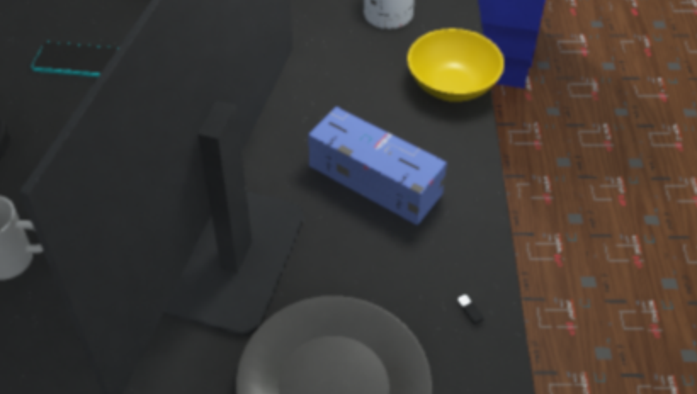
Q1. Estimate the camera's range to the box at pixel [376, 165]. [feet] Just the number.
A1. 4.1

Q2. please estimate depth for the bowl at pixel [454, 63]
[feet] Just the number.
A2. 4.8

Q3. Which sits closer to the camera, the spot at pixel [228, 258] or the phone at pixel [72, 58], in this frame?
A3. spot at pixel [228, 258]

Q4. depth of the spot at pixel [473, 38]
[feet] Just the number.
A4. 4.7

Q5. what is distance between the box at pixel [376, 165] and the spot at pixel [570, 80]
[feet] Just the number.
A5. 4.5

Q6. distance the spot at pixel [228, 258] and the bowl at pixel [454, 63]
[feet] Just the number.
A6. 1.7

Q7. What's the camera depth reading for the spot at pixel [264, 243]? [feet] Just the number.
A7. 4.0

